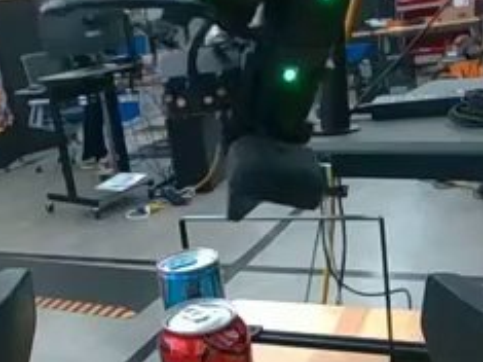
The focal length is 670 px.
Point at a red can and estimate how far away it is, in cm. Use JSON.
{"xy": [202, 338], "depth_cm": 45.2}
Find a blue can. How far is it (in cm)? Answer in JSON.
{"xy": [190, 270], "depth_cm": 53.8}
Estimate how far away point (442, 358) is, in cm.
10.0
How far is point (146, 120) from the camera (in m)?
5.587
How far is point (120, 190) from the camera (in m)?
4.711
